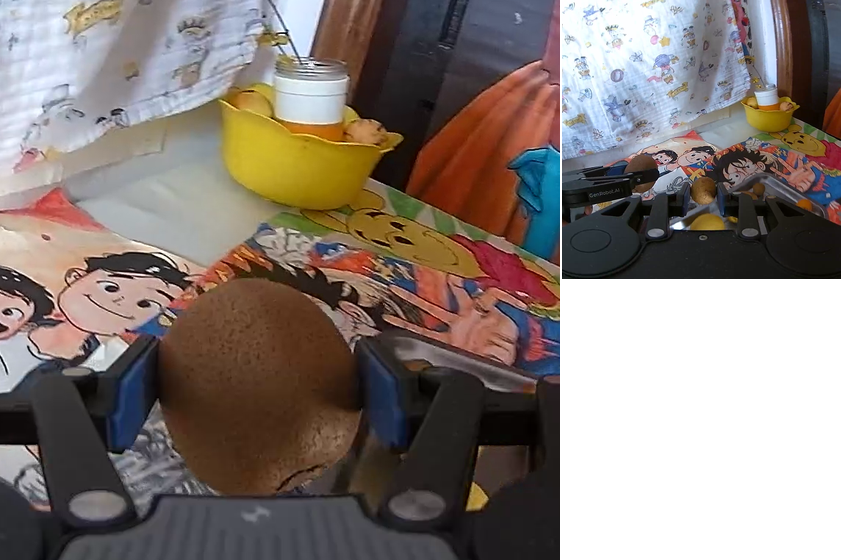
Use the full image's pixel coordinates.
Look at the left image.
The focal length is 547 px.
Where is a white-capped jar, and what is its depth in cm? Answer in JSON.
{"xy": [311, 98], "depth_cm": 57.3}
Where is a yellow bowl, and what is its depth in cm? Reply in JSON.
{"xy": [293, 161], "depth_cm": 56.3}
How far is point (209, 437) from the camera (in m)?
0.128
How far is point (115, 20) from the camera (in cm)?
36.9
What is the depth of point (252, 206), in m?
0.592
